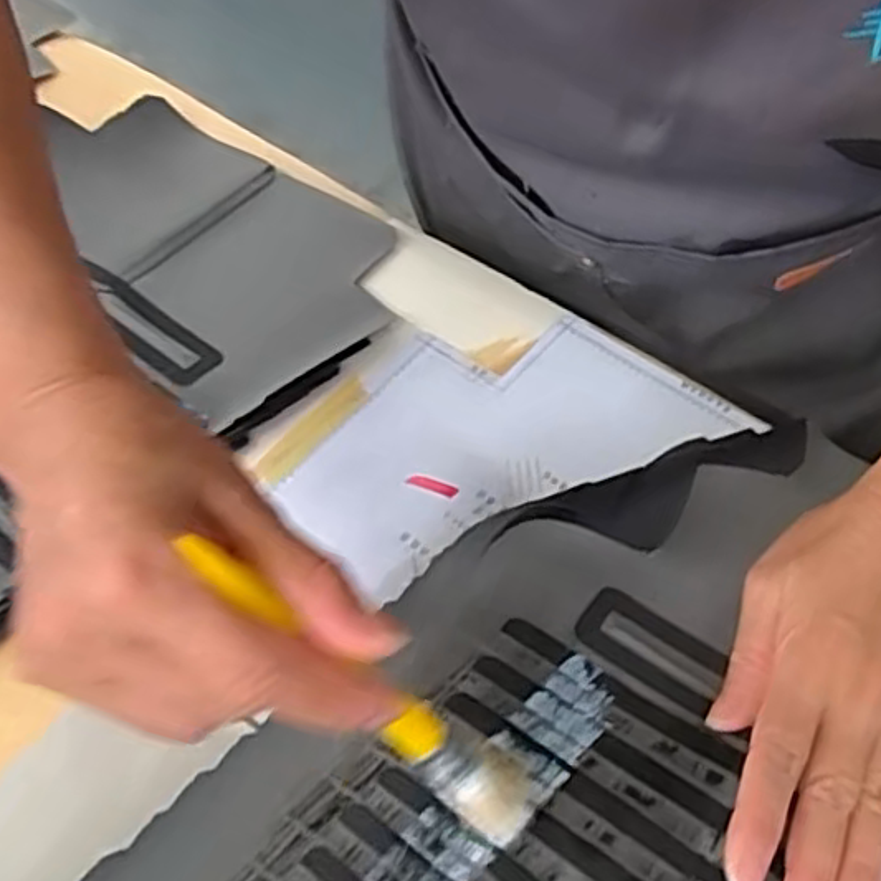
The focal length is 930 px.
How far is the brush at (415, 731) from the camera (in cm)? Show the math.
Opposite edges: (195, 535), (521, 836)
Real span across the line of sight: about 14.1 cm
Apparent span = sqrt((521 - 195)^2 + (836 - 535)^2) = 444 px
Distance = focal length * real span / apparent span = 930 * 14.1 / 444 = 29.5 cm
